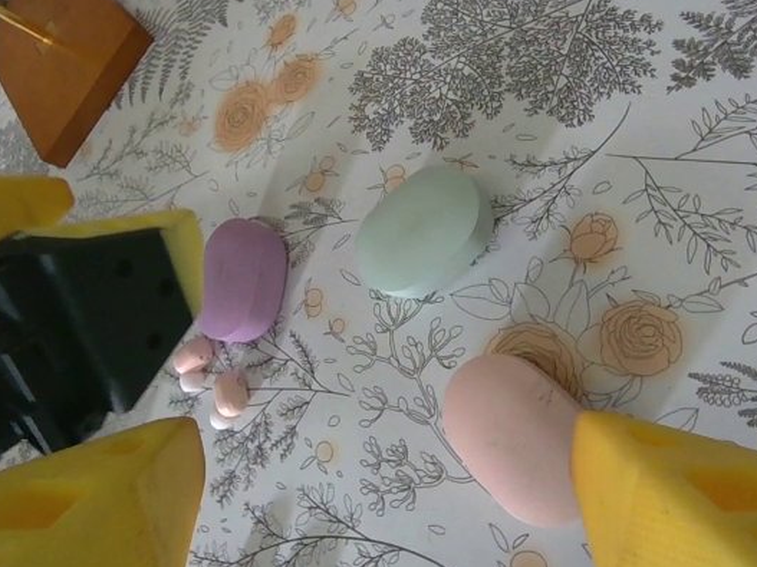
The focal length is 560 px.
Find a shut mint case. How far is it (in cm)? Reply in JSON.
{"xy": [420, 230], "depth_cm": 22.0}
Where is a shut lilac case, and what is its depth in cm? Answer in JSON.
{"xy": [242, 277], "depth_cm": 26.1}
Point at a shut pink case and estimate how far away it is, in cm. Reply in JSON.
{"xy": [520, 437], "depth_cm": 18.0}
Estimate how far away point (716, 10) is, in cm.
21.0
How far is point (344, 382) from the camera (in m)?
0.249
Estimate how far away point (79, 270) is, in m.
0.150
